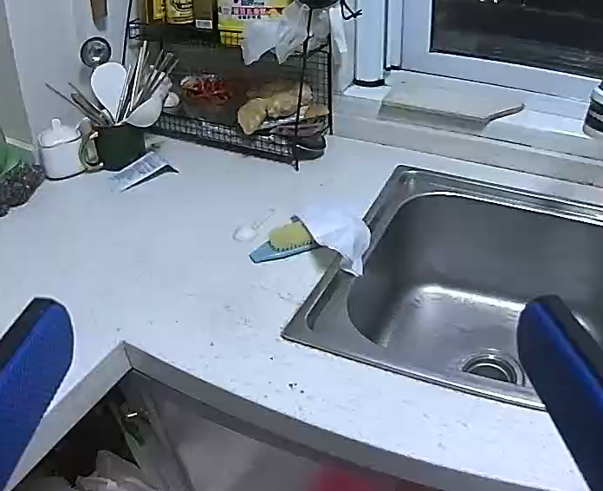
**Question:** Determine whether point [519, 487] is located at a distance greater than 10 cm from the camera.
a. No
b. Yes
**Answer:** b. Yes

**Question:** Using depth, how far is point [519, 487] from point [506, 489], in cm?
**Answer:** 1.1 cm

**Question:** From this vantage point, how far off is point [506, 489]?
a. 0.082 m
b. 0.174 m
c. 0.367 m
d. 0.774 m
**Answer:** c. 0.367 m

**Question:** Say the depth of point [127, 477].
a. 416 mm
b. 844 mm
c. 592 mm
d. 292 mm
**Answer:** b. 844 mm

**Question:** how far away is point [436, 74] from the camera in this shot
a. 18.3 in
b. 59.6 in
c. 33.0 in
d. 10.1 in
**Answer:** c. 33.0 in

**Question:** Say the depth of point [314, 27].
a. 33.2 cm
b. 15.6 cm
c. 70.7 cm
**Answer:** c. 70.7 cm

